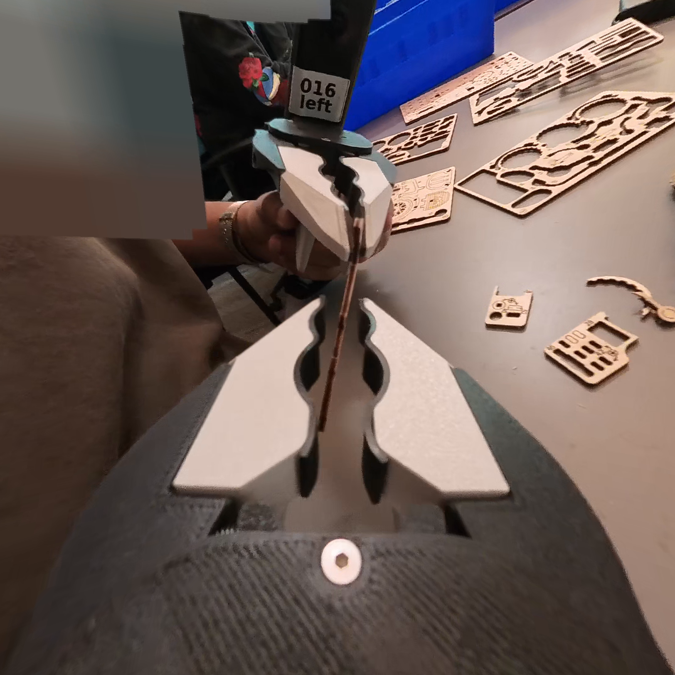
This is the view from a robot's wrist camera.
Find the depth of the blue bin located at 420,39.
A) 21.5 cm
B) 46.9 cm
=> B)
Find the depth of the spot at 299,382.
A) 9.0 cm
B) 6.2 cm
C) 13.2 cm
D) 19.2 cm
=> A)
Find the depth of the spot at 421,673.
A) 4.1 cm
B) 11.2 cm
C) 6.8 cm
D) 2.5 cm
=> A)
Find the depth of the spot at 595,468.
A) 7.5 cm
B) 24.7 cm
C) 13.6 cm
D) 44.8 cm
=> C)
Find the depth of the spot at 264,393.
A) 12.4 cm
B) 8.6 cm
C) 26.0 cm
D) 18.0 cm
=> B)
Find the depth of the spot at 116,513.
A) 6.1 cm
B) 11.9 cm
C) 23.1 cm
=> A)
